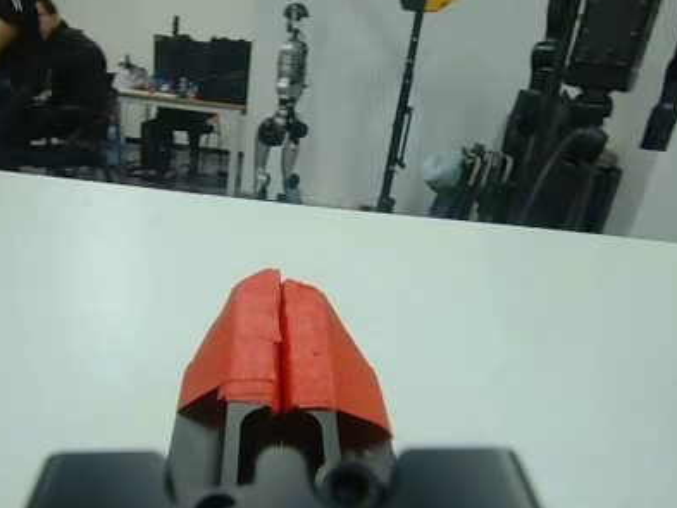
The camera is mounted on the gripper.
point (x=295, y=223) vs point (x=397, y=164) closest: point (x=295, y=223)
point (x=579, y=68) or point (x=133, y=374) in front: point (x=133, y=374)
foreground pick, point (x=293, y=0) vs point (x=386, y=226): point (x=386, y=226)
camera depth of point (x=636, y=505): 192 mm
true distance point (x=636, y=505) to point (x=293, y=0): 4082 mm
